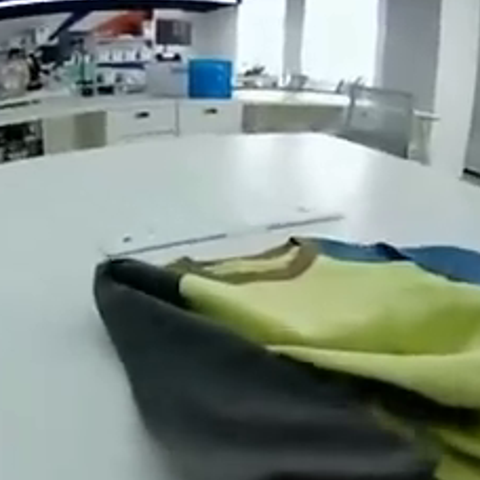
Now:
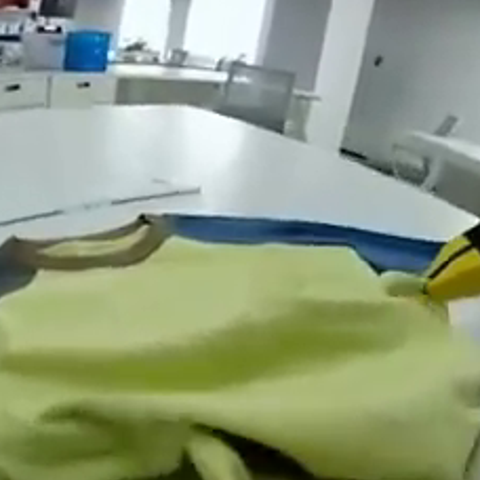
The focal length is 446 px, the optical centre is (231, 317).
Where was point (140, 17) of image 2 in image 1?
[254, 42]
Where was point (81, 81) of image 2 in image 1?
[207, 107]
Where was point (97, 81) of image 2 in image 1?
[224, 107]
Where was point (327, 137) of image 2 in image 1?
[450, 159]
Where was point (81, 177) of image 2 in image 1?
[232, 204]
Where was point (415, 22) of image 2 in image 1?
out of view
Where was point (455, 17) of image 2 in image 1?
out of view
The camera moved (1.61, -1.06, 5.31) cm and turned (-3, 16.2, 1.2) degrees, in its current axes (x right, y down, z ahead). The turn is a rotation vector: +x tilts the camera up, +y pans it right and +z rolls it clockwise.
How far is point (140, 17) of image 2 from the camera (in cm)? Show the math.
Same point in image 1: (254, 42)
Lens distortion: too large to triangulate
Estimated depth ≈ 577.6 cm
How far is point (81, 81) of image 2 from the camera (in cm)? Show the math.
Same point in image 1: (207, 107)
Lens distortion: too large to triangulate
Estimated depth ≈ 203.9 cm
